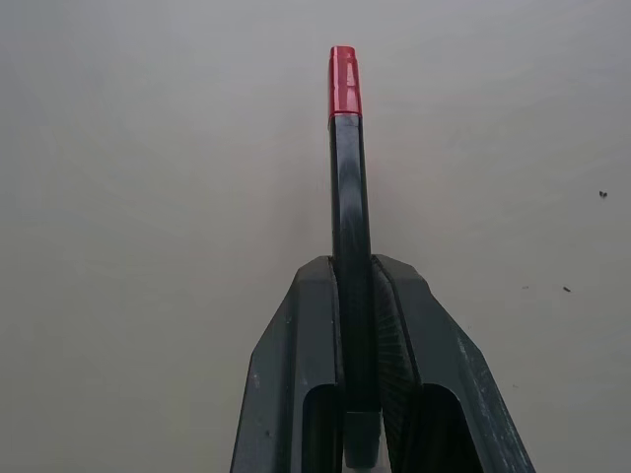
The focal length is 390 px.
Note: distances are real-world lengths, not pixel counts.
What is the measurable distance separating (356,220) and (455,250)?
0.047 m

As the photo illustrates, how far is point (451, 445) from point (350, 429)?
0.026 meters

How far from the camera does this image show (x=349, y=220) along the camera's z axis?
9.2cm

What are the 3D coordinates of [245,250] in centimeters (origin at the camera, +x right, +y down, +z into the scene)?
(-2.2, 0.4, 12.2)

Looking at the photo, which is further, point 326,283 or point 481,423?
point 326,283

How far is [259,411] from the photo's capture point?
5.8 cm

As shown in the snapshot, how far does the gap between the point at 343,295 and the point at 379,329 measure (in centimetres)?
1.1

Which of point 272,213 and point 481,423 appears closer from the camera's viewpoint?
point 481,423

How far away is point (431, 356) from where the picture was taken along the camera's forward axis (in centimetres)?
6.2

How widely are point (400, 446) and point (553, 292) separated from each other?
0.270 feet

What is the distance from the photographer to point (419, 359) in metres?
0.062

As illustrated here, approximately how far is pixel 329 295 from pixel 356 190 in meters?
0.031

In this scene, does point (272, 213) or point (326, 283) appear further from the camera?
point (272, 213)

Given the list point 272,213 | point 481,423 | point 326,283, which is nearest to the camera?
point 481,423

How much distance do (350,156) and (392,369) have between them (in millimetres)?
52

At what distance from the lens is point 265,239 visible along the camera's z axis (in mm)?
123

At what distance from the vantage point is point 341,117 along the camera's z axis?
10.1 centimetres

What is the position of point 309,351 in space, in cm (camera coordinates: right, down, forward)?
(-0.1, 1.9, 6.4)

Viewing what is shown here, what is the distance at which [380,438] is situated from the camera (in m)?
0.082

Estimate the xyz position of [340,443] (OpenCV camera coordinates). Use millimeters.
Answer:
(4, 35, 65)

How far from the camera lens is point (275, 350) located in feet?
0.219

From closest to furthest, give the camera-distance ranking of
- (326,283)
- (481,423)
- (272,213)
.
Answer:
(481,423), (326,283), (272,213)

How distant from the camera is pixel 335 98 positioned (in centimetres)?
10.4
